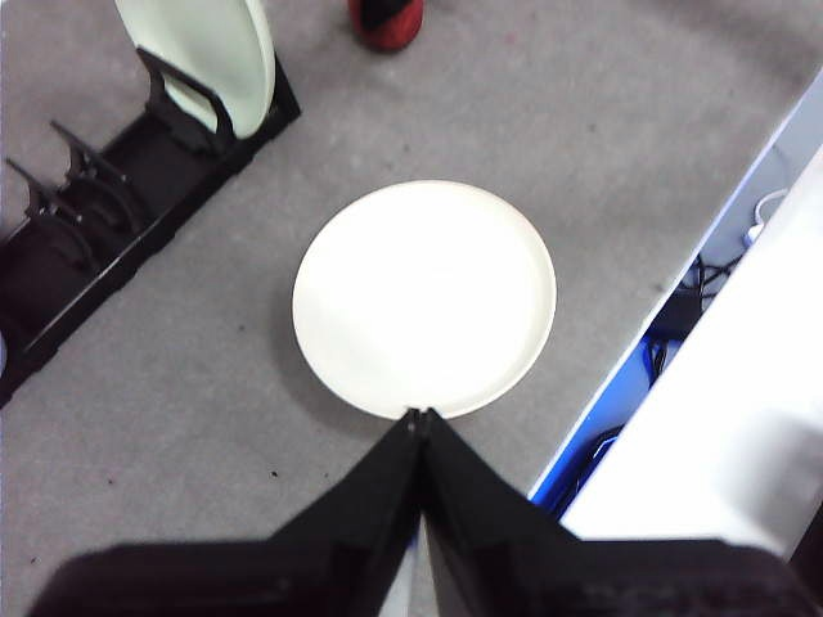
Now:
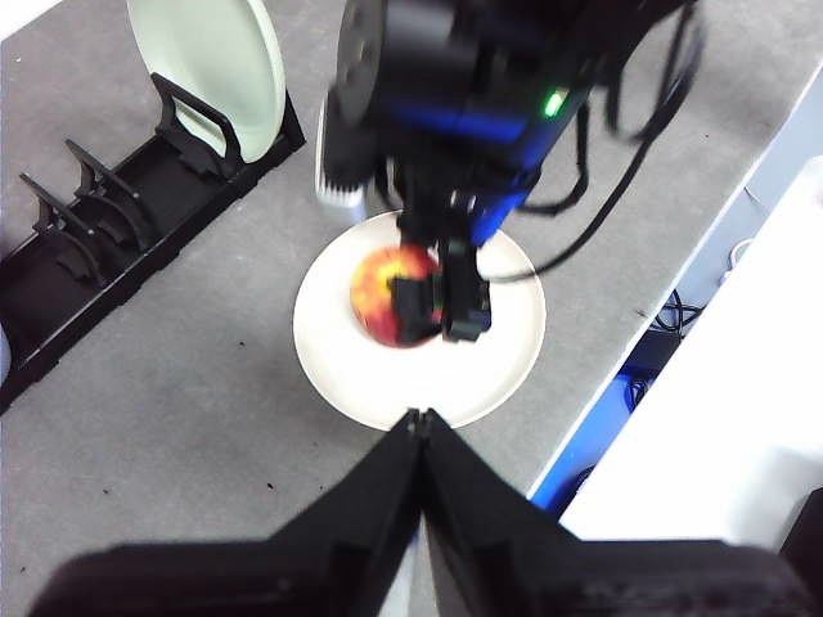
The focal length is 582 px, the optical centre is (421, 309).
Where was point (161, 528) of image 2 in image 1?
[166, 519]
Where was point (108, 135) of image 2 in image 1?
[98, 112]
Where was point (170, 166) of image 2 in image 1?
[161, 144]
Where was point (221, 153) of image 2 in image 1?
[213, 129]
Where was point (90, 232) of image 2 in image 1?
[79, 218]
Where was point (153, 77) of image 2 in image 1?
[139, 51]
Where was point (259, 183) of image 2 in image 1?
[254, 158]
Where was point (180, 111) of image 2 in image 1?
[169, 84]
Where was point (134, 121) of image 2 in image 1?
[124, 96]
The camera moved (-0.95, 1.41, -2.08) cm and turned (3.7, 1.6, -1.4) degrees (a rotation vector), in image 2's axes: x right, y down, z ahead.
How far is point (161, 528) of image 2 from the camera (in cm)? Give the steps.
Match in image 1: (166, 519)
Lens distortion: small
Corrected for the turn = (166, 519) rotated by (-3.7, -1.6, 1.4) degrees = (134, 559)
Shift in y = 559 − 528 = 31 px
Pixels from centre = 559 − 309 = 250 px
Depth = (focal length × move down − pixels from centre × move ahead) ÷ shift = (582 × 1.41 − 250 × (-2.08)) ÷ 31 = (820.62 − (-520)) ÷ 31 = 1340.62 ÷ 31 = 43.2 cm
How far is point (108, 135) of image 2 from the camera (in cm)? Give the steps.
Match in image 1: (98, 112)
Lens distortion: small
Corrected for the turn = (98, 112) rotated by (-3.7, -1.6, 1.4) degrees = (88, 142)
Shift in x = 88 − 108 = -20 px
Pixels from centre = 88 − 421 = -333 px
Depth = (focal length × move right − pixels from centre × move ahead) ÷ shift = (582 × (-0.95) − (-333) × (-2.08)) ÷ (-20) = (-552.9 − 692.64) ÷ (-20) = -1245.54 ÷ (-20) = 62.3 cm
